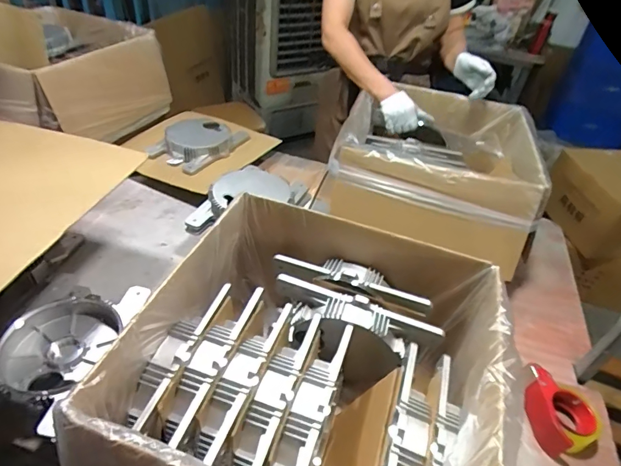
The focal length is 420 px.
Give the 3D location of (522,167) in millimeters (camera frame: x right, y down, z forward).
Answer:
(486, -151, 962)

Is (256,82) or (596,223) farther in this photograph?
(256,82)

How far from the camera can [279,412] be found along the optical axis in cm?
51.0

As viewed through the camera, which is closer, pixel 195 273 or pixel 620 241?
pixel 195 273

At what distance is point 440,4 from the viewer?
1117 millimetres

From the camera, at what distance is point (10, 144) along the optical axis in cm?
79.4

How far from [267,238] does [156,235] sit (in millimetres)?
386

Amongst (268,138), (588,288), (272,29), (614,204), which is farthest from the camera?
(272,29)

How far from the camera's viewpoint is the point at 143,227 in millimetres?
1016

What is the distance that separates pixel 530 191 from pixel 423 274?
0.986ft

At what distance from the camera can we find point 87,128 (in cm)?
109.6

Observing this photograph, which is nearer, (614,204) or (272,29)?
(614,204)

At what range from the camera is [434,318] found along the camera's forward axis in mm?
706

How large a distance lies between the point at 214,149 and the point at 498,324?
0.892 m

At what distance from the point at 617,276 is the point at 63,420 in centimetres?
211.5

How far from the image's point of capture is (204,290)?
0.638 metres

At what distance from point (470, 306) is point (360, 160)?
14.40 inches

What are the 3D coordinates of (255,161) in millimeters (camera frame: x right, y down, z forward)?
(-161, -209, 1234)

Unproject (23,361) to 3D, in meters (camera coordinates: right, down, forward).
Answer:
(-0.465, 0.208, 0.680)

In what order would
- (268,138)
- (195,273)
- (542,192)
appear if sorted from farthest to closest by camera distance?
(268,138) > (542,192) > (195,273)

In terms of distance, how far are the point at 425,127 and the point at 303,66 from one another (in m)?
1.571

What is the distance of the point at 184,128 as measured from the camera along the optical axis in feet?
4.015

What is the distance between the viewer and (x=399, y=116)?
1070 mm
